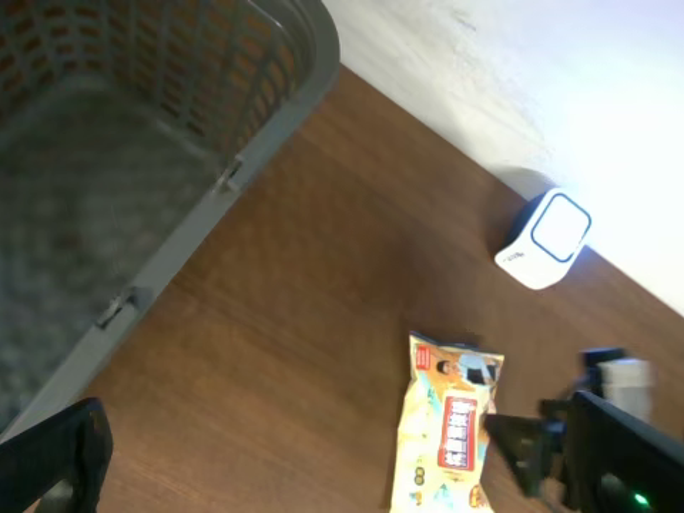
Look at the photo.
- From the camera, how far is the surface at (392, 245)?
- about 25.3 inches
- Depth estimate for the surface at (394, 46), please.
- about 25.4 inches
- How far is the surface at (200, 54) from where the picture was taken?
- about 17.6 inches
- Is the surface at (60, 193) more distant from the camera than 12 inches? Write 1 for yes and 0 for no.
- 1
